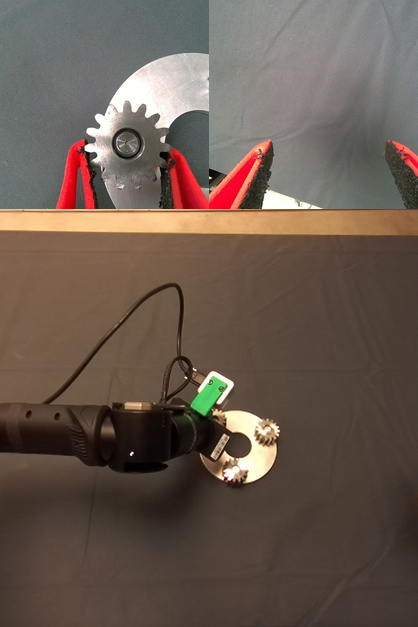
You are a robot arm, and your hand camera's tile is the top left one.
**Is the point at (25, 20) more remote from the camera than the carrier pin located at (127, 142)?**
yes

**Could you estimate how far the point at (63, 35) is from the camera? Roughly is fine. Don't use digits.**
fourteen centimetres

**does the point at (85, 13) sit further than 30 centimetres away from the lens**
no

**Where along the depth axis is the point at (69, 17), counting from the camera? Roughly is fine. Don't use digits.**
fourteen centimetres

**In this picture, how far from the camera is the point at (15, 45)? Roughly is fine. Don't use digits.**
fourteen centimetres

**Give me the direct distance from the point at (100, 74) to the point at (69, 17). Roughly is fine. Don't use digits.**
six centimetres

